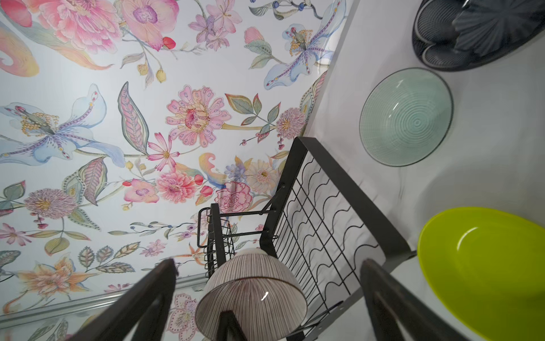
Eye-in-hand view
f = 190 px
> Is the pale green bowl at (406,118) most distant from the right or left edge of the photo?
Left.
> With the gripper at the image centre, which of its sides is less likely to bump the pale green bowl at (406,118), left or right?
Left.
